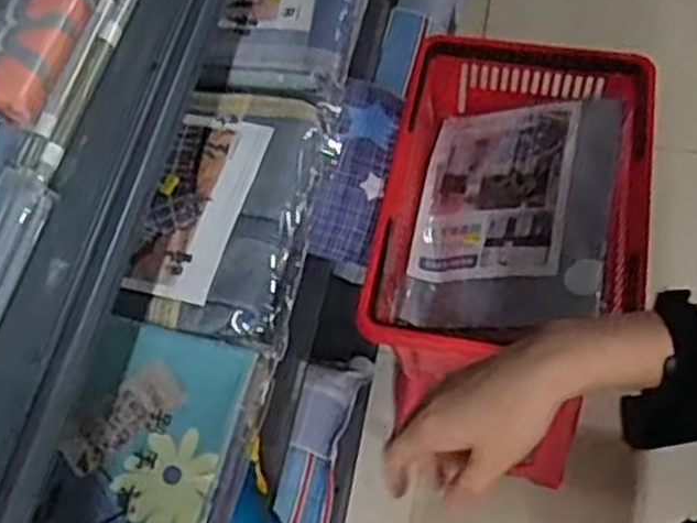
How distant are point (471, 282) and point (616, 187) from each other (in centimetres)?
21.3

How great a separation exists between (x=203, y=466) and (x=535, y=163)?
0.614 meters

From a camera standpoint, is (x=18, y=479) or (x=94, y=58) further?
(x=94, y=58)

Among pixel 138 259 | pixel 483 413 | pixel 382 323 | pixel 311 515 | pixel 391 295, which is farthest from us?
pixel 311 515

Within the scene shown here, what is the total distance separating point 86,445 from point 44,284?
0.901 feet

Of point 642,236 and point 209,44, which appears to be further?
point 642,236

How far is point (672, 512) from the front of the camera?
1251 millimetres

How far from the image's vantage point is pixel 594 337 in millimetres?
506

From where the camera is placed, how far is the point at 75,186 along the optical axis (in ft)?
1.781

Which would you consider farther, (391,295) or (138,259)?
(391,295)

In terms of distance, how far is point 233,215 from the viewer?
0.799 meters

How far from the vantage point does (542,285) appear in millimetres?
1024

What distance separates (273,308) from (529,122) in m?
0.515

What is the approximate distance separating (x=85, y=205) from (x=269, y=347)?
0.257 meters

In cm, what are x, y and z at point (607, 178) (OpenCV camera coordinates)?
(32.2, -10.3, 105.0)

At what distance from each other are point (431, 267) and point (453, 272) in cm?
3.1

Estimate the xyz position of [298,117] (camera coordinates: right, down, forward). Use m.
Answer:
(-0.051, -0.149, 0.867)

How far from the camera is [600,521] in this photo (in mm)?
1462

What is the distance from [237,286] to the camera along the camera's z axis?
0.778 meters

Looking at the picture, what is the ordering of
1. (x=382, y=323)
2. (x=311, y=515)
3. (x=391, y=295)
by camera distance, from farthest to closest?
(x=311, y=515), (x=391, y=295), (x=382, y=323)

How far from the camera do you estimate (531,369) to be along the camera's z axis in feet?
1.697

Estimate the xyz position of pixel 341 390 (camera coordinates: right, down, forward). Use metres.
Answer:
(-0.011, 0.218, 1.424)

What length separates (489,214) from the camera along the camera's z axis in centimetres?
108.9
